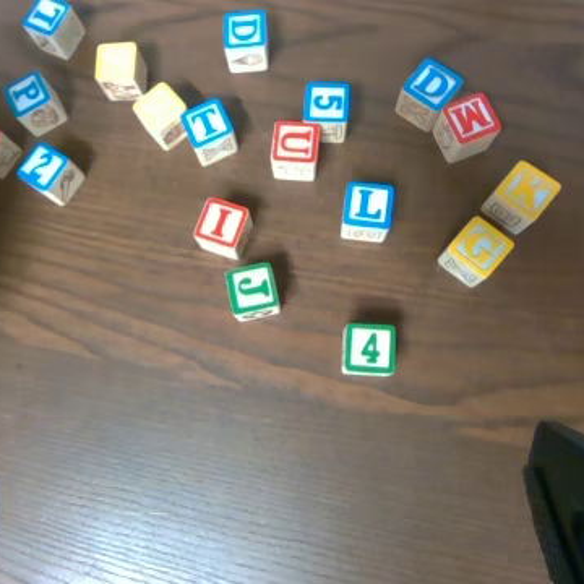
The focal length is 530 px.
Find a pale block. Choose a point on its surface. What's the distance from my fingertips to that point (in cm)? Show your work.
Where the fingertips would meet: pixel (242, 483), depth ≈ 9.5 cm
Pale block: pixel (159, 107), depth ≈ 37.2 cm
Ahead = object depth - fingertip depth = 37.2 - 9.5 = 27.7 cm
Right of the fingertips ≈ -5.9 cm
Down from the fingertips ≈ -16.4 cm
Straight-line distance = sqrt(ahead^2 + right^2 + down^2) = sqrt(27.7^2 + (-5.9)^2 + (-16.4)^2) = 32.7 cm
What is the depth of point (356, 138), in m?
0.383
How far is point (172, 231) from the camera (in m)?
0.385
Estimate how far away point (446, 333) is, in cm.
34.8
